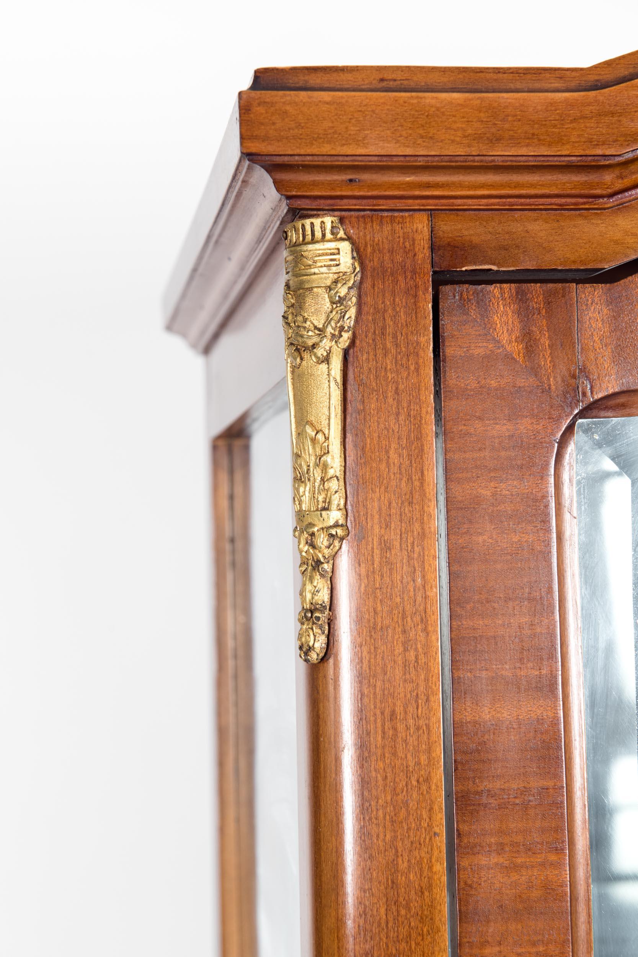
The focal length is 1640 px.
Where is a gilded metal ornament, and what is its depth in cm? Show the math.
Location: (318, 404)
Edges: (314, 660), (321, 216)
Size in the image = sqrt((321 - 314)**2 + (660 - 216)**2) = 444 px
True size ~ 20.0 cm
Distance from the camera = focal length * true size / size in the image = 1640 * 20.0 / 444 = 73.9 cm
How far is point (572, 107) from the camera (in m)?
0.723
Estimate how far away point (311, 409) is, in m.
0.738
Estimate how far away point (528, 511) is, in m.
0.762
